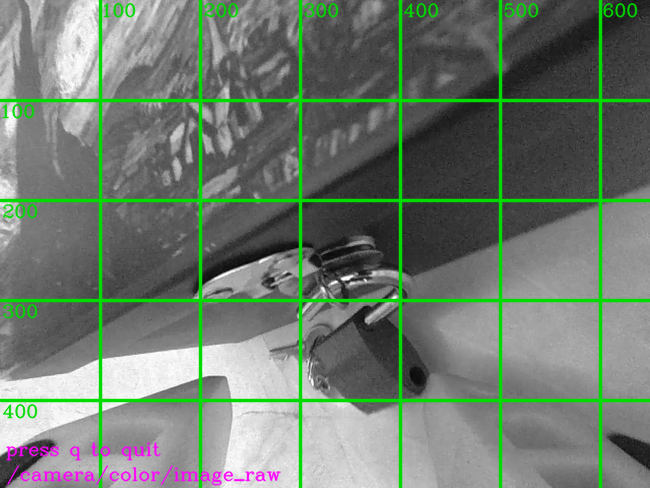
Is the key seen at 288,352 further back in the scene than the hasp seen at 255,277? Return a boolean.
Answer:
True
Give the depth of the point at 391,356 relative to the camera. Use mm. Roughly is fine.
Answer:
93 millimetres
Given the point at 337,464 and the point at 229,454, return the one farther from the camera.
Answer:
The point at 229,454
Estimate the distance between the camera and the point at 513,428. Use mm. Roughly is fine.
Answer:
71 millimetres
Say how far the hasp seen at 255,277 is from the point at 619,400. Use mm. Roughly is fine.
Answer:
81 millimetres
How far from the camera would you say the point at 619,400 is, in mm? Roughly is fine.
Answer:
83 millimetres
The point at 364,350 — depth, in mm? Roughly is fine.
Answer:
90 millimetres
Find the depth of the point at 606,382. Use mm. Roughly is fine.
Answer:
84 millimetres
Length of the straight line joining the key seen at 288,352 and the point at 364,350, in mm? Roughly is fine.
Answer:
53 millimetres
